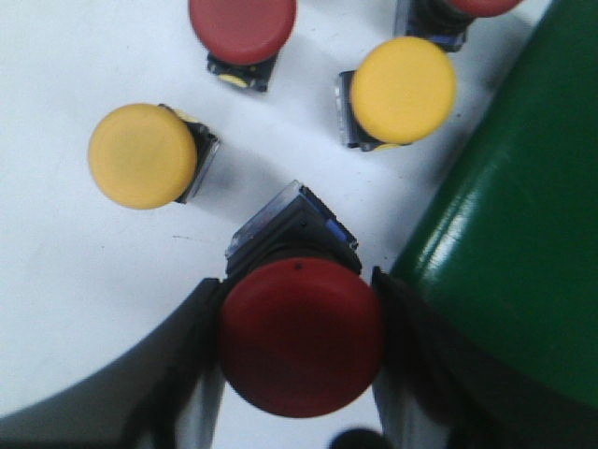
Confirm or deny: the yellow button located at (142, 147) is wider than 60 mm. no
What distance separates the red button located at (241, 32) from the camera (millimeters)? Leave out the unit. 162
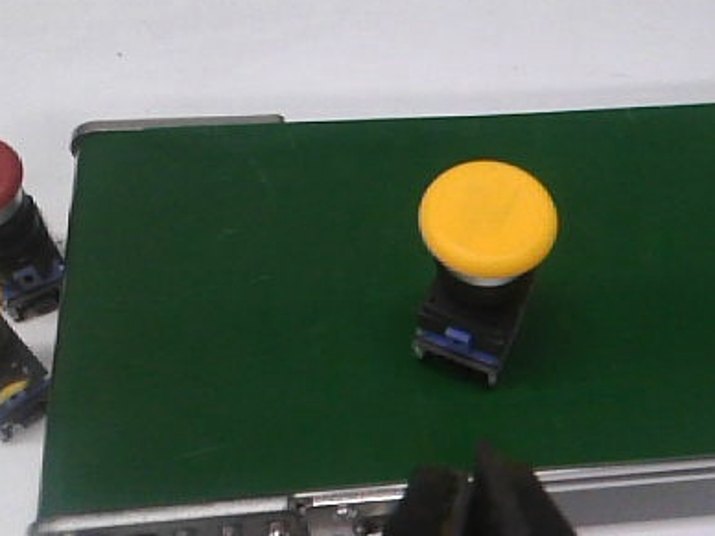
What distance separates the yellow button located at (487, 212) from the camera (millimeters)? Leave out the unit. 248
